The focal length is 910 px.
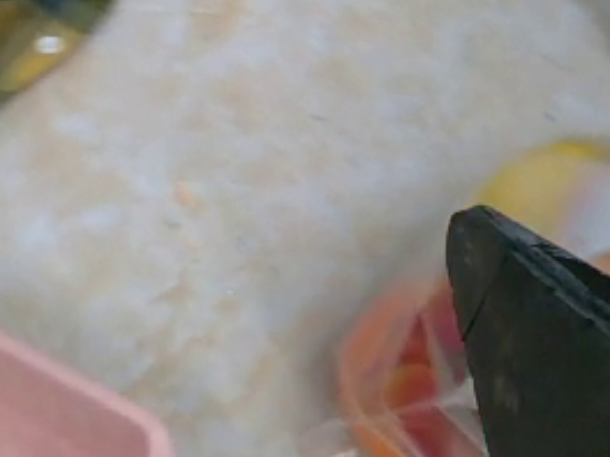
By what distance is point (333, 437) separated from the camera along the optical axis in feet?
1.422

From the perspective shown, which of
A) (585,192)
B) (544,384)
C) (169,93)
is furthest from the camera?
(169,93)

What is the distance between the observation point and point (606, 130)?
53.5cm

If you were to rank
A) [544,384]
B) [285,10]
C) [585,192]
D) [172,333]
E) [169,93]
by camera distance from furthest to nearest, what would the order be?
[285,10], [169,93], [172,333], [585,192], [544,384]

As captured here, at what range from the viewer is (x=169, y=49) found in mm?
509

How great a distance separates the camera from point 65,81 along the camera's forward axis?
1.606 ft

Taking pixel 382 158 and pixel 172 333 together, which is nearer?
pixel 172 333

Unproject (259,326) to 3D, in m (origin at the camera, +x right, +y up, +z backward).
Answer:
(-0.023, -0.047, -0.449)

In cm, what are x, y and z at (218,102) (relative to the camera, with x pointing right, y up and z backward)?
(-4.9, 7.1, -50.0)

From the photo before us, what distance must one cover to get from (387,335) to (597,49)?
27.7cm

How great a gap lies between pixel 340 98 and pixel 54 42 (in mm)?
165

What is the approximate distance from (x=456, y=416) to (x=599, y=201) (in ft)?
0.310

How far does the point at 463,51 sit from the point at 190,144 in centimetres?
17.6

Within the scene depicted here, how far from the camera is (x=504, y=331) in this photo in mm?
130

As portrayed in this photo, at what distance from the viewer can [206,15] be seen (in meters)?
0.525

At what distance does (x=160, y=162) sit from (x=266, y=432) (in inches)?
5.86

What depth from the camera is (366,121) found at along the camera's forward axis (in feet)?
1.676

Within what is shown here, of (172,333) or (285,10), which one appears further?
(285,10)

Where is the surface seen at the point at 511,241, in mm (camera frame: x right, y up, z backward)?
(28, -1, -131)

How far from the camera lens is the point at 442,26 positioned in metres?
0.549

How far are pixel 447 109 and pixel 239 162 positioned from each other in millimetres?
125

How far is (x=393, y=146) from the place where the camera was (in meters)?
0.507

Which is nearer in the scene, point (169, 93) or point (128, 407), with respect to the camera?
point (128, 407)
